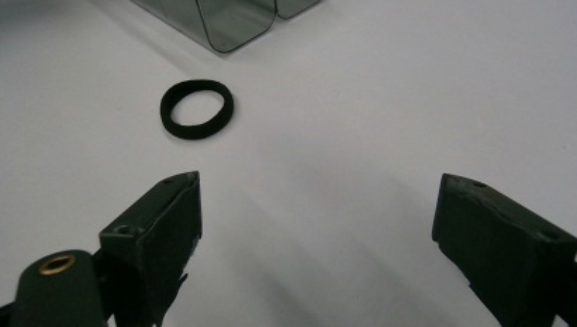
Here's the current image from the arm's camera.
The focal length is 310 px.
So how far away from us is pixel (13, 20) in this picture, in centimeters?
28.7 cm
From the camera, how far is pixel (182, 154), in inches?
6.5 in
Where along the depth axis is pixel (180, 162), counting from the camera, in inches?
6.4 in
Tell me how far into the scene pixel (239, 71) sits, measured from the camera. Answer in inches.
8.2 in
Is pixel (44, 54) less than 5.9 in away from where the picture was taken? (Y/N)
N
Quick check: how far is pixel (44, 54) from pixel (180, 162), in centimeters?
18.3 cm
